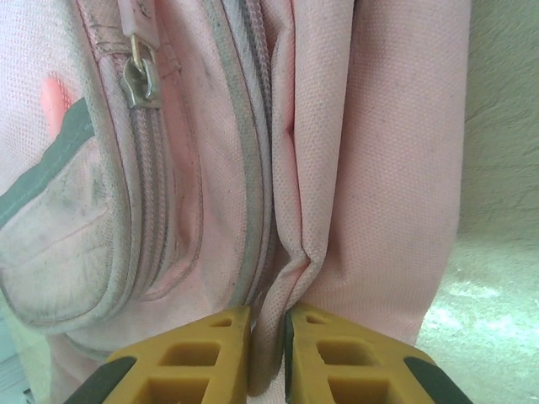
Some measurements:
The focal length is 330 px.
Prompt: State the distance between the gripper fingertips and the bag @ (210, 156). Reply in plain English.
Response: The distance from the fingertips to the bag @ (210, 156) is 4.9 cm.

Prompt: Whether the zip slider @ (139, 83) is to the gripper's right.
Response: No

Prompt: Distance from the jaw tips to the zip slider @ (139, 83) along the approach axis? Reply in plain English.
Response: The forward offset of the zip slider @ (139, 83) from the gripper's fingertips along the gripper's axis is 2.3 cm.

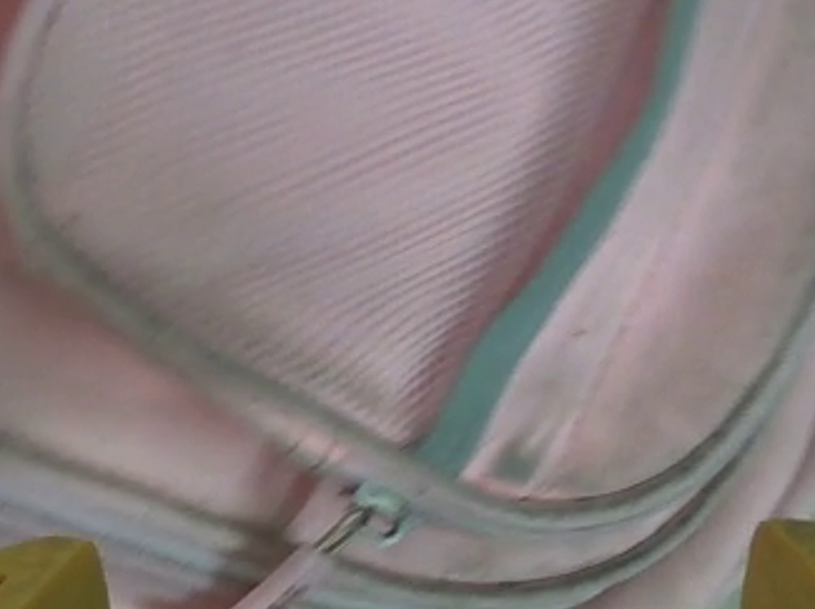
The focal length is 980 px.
Prompt: State the distance between the gripper fingertips and the bag @ (304, 114). Reply in plain English.
Response: The distance from the fingertips to the bag @ (304, 114) is 8.7 cm.

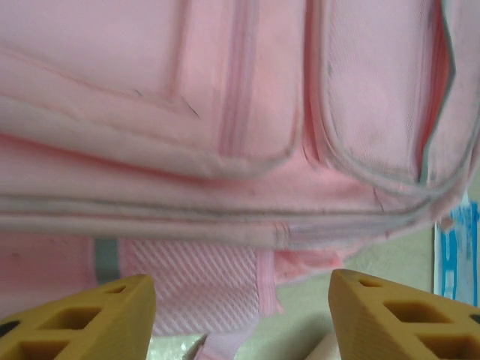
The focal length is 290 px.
Prompt: State the distance between the gripper fingertips and the bag @ (295, 133). Reply in plain English.
Response: The distance from the fingertips to the bag @ (295, 133) is 7.0 cm.

